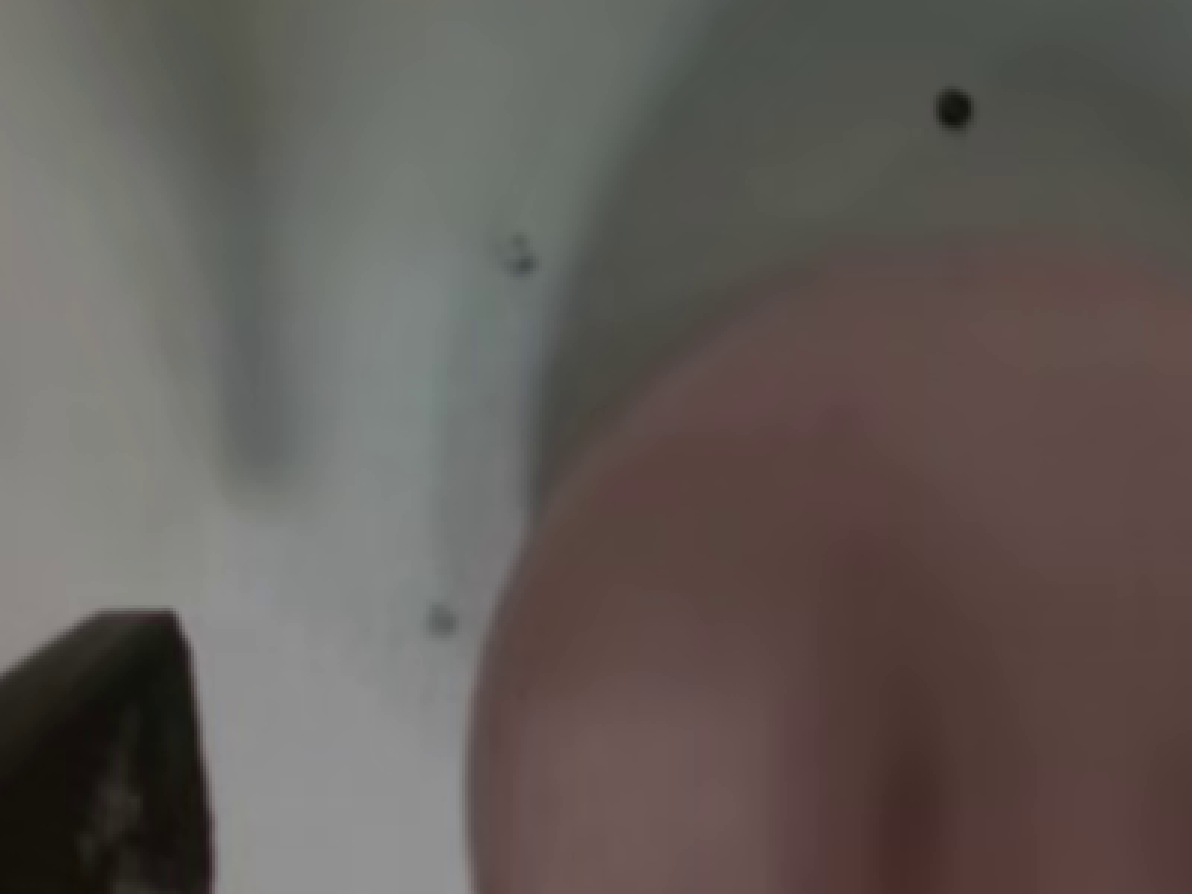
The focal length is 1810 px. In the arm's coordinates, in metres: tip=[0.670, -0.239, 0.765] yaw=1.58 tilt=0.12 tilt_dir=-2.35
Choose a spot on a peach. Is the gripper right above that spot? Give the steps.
Peach: pixel (952, 633)
Where the gripper would land: (872, 725)
Error right in the image ≈ 0.005 m
Error up in the image ≈ 0.008 m
Image right, in the arm's axes = (cos(yaw), sin(yaw)) = (cos(1.58), sin(1.58)) = (-0.009, 1.000)
Image up, in the arm's axes = (-sin(yaw), cos(yaw)) = (-1.000, -0.009)
Move = error right × image right + error up × image up = 0.005 × (-0.009, 1.000) + 0.008 × (-1.000, -0.009) = (-0.008, 0.005) m
New position = tip + move = (0.670, -0.239) + (-0.008, 0.005) = (0.662, -0.234) m
Distance to move = √((-0.008)² + 0.005²) = 0.009 m
Lined up (within 0.02 m)? 0.009 < 0.02, so yes
